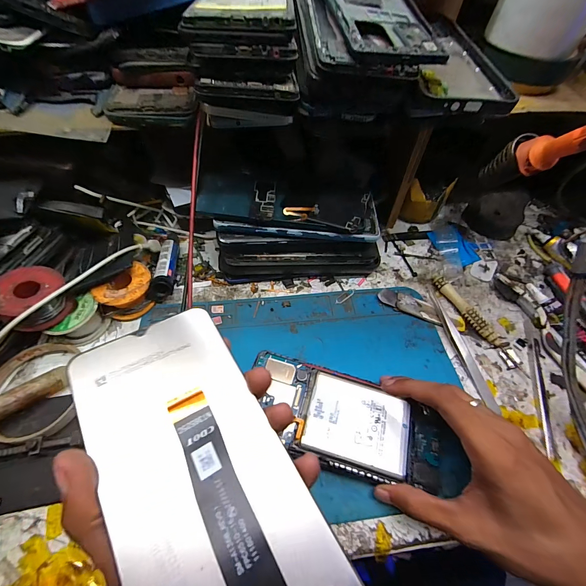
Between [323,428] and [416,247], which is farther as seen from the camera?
[416,247]

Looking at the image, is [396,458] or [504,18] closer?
[396,458]

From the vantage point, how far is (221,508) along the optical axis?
11.7cm

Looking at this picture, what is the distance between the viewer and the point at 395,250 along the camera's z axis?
377mm

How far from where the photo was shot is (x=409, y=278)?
353 mm

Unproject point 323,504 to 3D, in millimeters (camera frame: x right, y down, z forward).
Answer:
(22, 154, 223)

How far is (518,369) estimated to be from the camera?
0.945 feet

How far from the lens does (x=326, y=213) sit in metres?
0.287

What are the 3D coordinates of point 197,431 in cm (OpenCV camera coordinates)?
(-4.2, 6.1, 13.5)

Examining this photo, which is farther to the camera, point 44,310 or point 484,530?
point 44,310

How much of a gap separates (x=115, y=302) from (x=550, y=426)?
0.400m

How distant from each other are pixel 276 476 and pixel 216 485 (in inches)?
0.99

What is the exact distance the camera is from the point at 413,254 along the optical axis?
376 millimetres

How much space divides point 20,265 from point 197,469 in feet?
0.933

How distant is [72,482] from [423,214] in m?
0.404

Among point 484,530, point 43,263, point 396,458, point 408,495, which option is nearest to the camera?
point 484,530

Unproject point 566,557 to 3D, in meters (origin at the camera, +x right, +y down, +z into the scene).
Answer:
(0.147, 0.143, 0.165)

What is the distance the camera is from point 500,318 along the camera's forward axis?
0.327 metres

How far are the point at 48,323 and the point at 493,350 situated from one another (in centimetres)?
41.7

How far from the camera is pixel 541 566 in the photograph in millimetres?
169

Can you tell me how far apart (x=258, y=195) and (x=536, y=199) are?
0.415 metres

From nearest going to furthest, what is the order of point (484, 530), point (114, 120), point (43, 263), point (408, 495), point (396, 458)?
1. point (484, 530)
2. point (408, 495)
3. point (396, 458)
4. point (114, 120)
5. point (43, 263)

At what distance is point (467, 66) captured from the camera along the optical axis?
0.865ft
